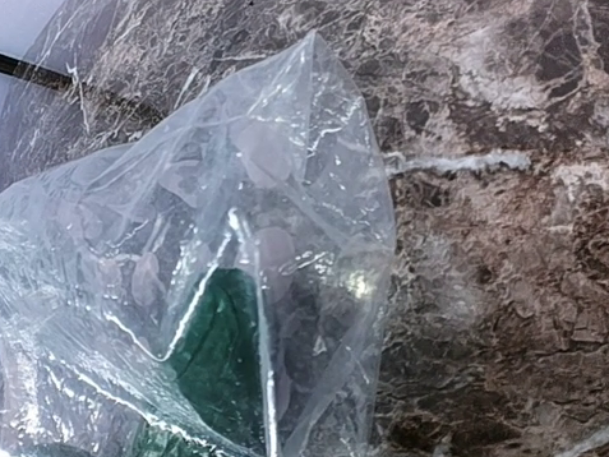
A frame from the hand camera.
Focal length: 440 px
How far from the surface at (388, 300) is the surface at (307, 213)? Answer: 3.4 centimeters.
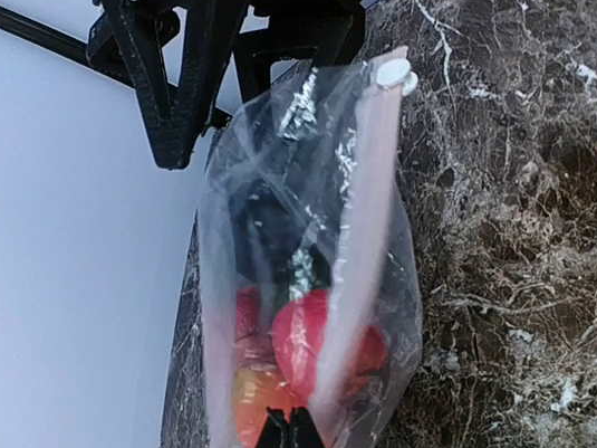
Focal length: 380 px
How far from the surface at (568, 341) is the surface at (6, 115)? Answer: 75.8 centimeters.
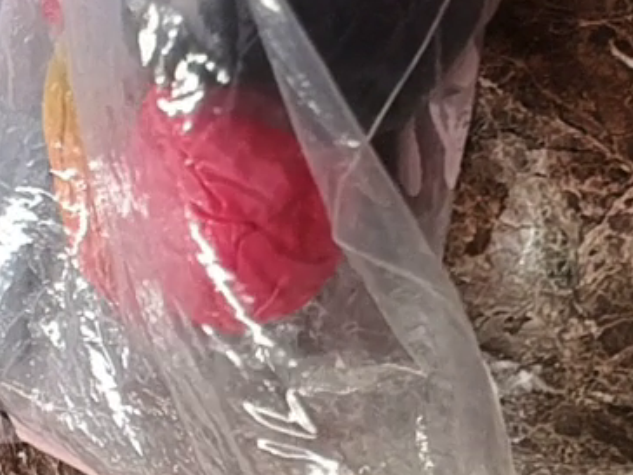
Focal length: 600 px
How far from the surface at (305, 162) is the surface at (517, 96)? Answer: 6.2 centimeters.
